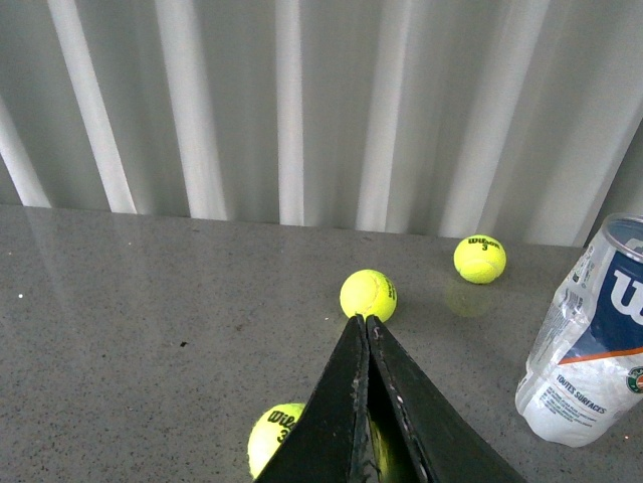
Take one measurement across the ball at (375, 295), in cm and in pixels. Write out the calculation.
Real size: about 6.5 cm
Edge pixels: (340, 290), (396, 298)
Apparent size = sqrt((396 - 340)^2 + (298 - 290)^2) = 57 px
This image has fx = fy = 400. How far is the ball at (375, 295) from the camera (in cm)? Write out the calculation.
Distance = focal length * real size / apparent size = 400 * 6.5 / 57 = 45.6 cm
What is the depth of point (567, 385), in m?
0.330
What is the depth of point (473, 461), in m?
0.058
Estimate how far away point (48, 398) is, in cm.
37.8
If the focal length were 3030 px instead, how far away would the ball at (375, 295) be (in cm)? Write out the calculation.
Distance = focal length * real size / apparent size = 3030 * 6.5 / 57 = 345.5 cm
